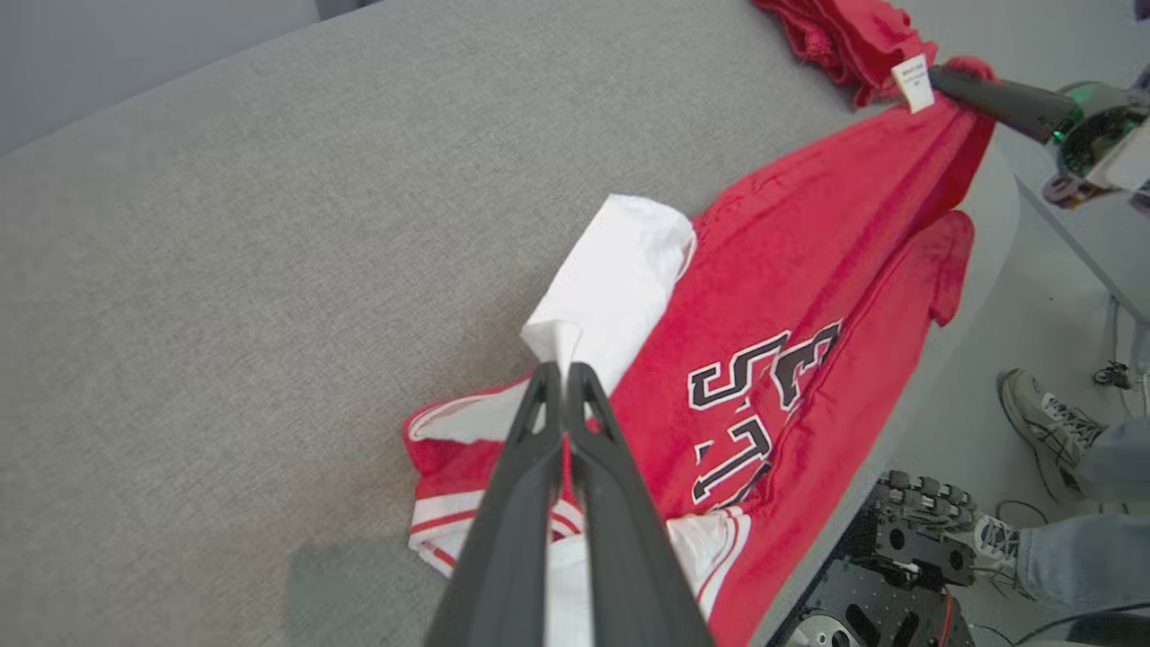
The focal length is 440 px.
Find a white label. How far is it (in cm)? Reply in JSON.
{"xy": [912, 79], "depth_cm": 27.0}
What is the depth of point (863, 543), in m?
0.538
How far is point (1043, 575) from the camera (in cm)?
66.2
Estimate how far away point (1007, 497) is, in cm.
82.0
